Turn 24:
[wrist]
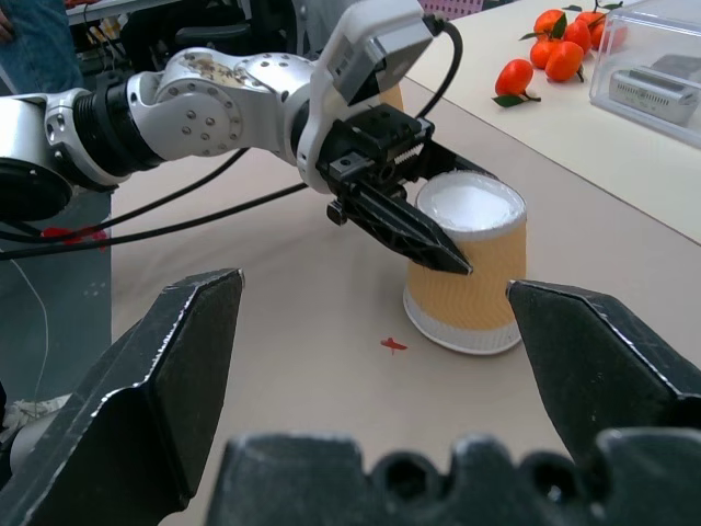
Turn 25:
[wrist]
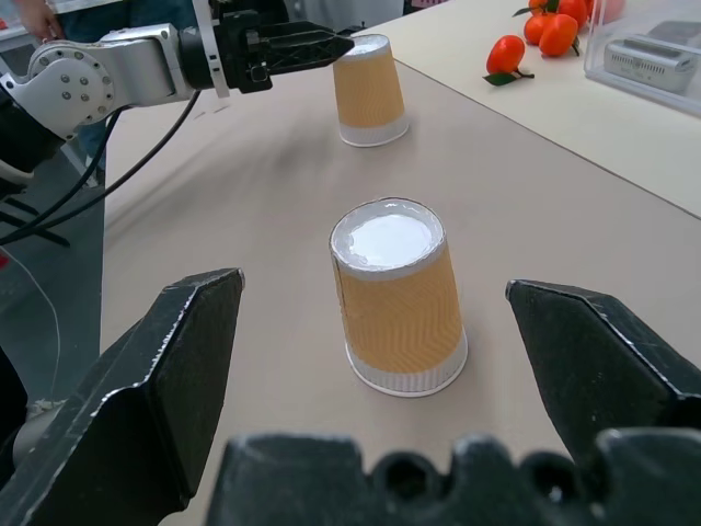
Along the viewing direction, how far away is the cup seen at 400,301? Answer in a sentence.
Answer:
The photo places the cup seen at 400,301 at a depth of 0.192m.
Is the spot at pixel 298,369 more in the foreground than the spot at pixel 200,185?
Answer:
Yes
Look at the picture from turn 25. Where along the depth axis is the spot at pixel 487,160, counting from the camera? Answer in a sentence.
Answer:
The scene depth at the spot at pixel 487,160 is 0.378m.
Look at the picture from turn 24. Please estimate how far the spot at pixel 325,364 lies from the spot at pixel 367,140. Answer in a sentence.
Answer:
The distance separating the spot at pixel 325,364 and the spot at pixel 367,140 is roughly 0.134m.
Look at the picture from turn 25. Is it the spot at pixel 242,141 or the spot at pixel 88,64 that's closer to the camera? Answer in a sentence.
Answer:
The spot at pixel 242,141 and the spot at pixel 88,64 differ in depth, and the closer of them is the spot at pixel 88,64.
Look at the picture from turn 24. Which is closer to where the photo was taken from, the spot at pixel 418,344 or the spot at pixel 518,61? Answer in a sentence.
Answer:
From the camera's viewpoint, the closer of the spot at pixel 418,344 and the spot at pixel 518,61 is the spot at pixel 418,344.
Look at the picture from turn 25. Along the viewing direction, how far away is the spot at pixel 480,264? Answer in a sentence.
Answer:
By my estimate, the spot at pixel 480,264 is 0.289m from the camera.
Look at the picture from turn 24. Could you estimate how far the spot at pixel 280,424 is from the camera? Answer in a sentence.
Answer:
Measured from the camera, the spot at pixel 280,424 is 0.240m away.
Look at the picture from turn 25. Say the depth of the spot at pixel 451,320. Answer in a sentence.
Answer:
The scene depth at the spot at pixel 451,320 is 0.211m.
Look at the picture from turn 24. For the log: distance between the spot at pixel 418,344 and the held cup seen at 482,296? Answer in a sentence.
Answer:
Taking depth into account, the spot at pixel 418,344 and the held cup seen at 482,296 are 0.053m apart.
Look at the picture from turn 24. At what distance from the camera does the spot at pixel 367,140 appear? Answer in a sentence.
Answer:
The camera's distance to the spot at pixel 367,140 comes out to 0.244m.
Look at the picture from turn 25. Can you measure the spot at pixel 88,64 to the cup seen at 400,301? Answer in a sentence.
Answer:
The direct distance between the spot at pixel 88,64 and the cup seen at 400,301 works out to 0.316m.
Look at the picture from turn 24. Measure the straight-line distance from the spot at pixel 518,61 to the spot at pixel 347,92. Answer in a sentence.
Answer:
The actual distance between the spot at pixel 518,61 and the spot at pixel 347,92 is close to 0.349m.
